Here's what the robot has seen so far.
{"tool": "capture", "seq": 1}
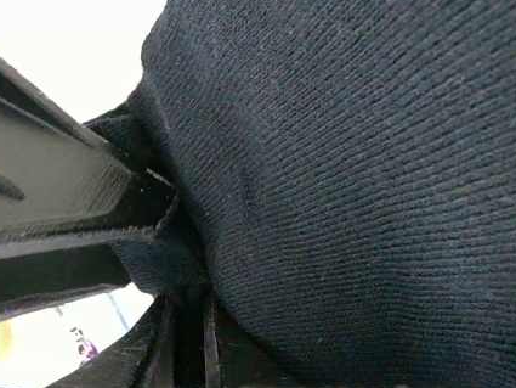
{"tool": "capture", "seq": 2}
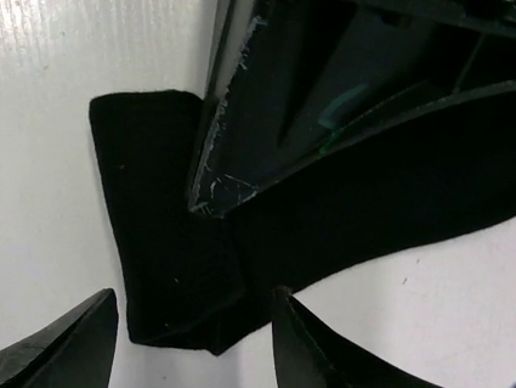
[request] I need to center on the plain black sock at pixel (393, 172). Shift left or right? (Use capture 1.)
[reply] right
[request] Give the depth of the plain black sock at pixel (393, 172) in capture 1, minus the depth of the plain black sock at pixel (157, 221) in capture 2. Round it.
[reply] -4 in
